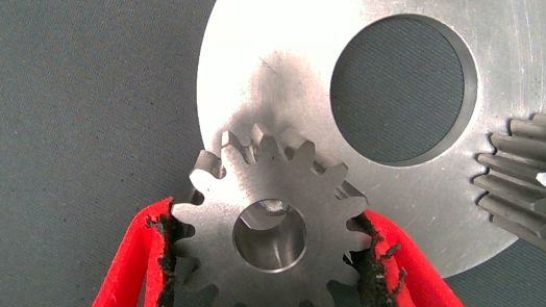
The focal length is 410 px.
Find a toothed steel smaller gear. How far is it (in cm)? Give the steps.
Position in the image: (271, 240)
Endpoints: (204, 199), (357, 277)
Apparent span = sqrt((357 - 204)**2 + (277 - 199)**2) = 172 px
True span ~ 3.6 cm
Distance from the camera = focal length * true span / apparent span = 410 * 3.6 / 172 = 8.6 cm
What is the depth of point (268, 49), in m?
0.132
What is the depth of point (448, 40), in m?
0.142
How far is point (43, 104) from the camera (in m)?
0.137
